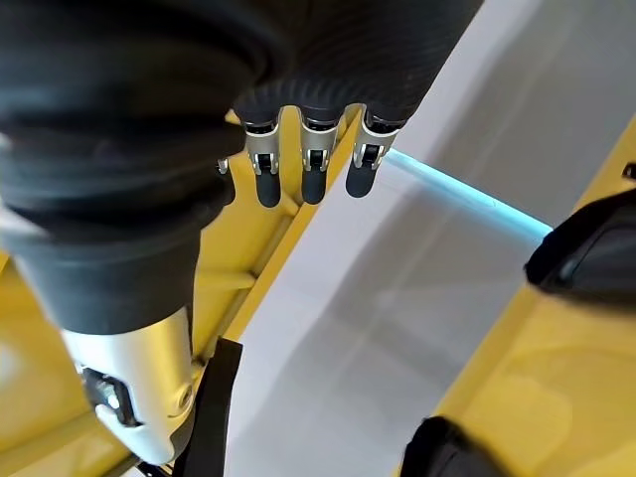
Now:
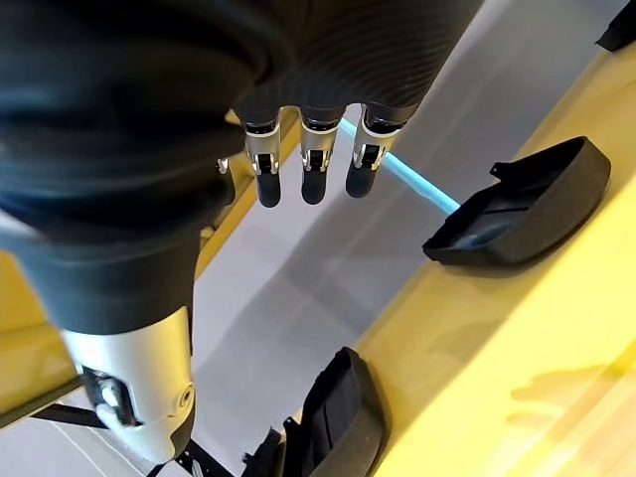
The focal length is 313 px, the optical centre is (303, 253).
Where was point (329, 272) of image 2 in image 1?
[382, 308]
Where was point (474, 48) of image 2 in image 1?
[512, 48]
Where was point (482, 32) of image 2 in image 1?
[518, 31]
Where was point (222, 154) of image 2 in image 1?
on the gripper
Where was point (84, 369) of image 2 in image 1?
on the gripper
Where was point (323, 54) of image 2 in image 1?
on the gripper
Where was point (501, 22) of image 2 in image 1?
[537, 18]
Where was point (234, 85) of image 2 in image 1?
on the gripper
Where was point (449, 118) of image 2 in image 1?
[497, 124]
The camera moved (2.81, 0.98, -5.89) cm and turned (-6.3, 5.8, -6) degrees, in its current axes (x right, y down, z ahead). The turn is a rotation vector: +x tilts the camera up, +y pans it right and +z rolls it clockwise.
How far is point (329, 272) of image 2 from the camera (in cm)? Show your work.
In image 1: (382, 308)
Lens distortion: small
With the camera's turn undone = (382, 308) rotated by (6.3, -5.8, 6) degrees = (344, 278)
Parallax in x = 344 - 329 = 15 px
Pixels from centre = 344 - 303 = 41 px
Depth = (focal length × move right - pixels from centre × move ahead) / parallax = (313 × 2.81 - 41 × (-5.89)) / 15 = (879.53 - (-241.49)) / 15 = 1121.02 / 15 = 74.7 cm
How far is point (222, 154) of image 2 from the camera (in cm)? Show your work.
In image 1: it moves with the camera, so can't triangulate
Estimated depth ≈ 6.1 cm
